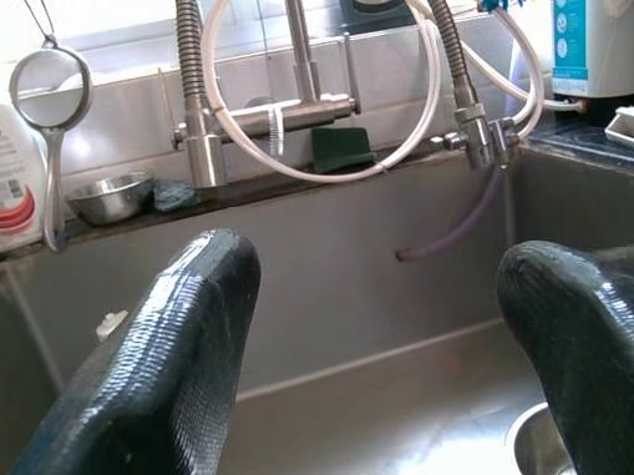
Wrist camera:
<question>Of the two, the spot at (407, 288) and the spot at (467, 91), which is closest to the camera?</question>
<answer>spot at (467, 91)</answer>
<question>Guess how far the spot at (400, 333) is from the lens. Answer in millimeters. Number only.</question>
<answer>577</answer>
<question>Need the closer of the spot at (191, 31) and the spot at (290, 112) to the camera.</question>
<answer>spot at (191, 31)</answer>
